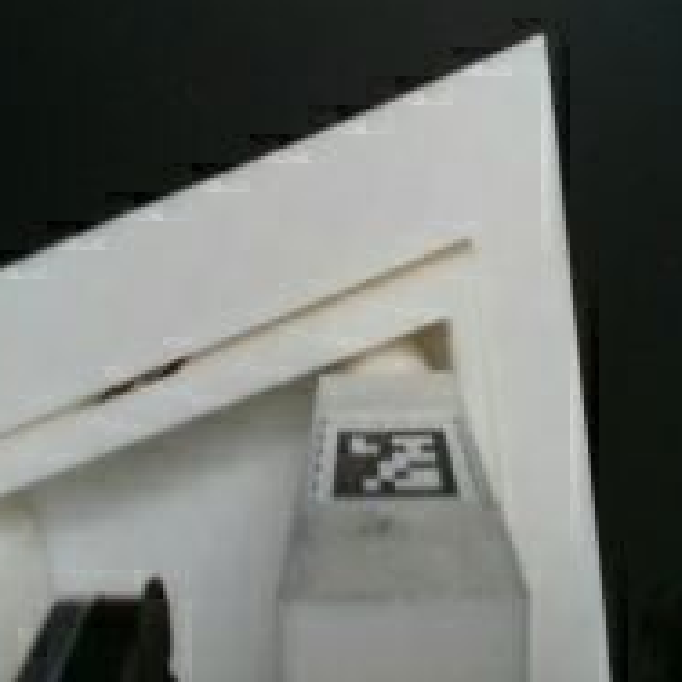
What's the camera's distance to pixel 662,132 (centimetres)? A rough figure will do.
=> Somewhere near 15 centimetres.
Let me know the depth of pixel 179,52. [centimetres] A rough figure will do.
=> About 15 centimetres from the camera.
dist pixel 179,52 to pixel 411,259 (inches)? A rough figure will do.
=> Roughly 3 inches.
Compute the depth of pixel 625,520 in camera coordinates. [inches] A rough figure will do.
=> 6 inches from the camera.
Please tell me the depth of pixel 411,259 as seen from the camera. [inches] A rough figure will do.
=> Approximately 5 inches.
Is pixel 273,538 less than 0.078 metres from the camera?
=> No.
